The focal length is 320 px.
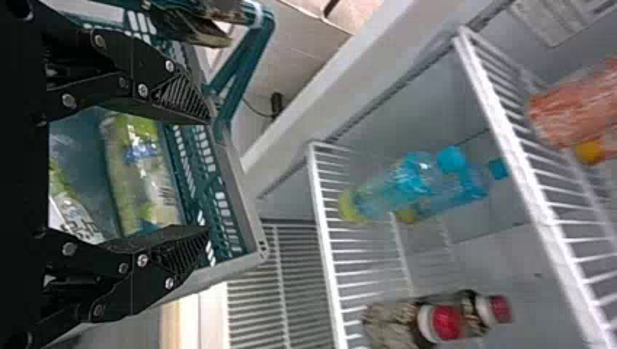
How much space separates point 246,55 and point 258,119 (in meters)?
1.34

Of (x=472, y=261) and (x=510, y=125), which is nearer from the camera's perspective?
(x=510, y=125)

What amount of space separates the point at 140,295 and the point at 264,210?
2.511 feet

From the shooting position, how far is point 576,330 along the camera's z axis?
494 millimetres

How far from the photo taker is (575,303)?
0.778 feet

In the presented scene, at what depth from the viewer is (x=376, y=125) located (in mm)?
543

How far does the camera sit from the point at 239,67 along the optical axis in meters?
0.25

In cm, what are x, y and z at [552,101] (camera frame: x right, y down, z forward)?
(24.3, -7.4, 31.9)

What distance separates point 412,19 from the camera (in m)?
0.35

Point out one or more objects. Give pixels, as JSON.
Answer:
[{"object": "basket", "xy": [251, 236]}]

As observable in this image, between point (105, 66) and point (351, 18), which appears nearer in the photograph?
point (105, 66)

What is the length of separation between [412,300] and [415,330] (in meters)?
0.04

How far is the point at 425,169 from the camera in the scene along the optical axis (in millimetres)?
400

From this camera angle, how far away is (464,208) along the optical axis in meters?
0.67

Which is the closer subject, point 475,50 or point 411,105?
point 475,50

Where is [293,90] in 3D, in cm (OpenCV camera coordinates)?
(-10.2, -41.6, 159.8)

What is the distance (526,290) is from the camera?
22.18 inches

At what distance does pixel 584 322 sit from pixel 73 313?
1.032 ft
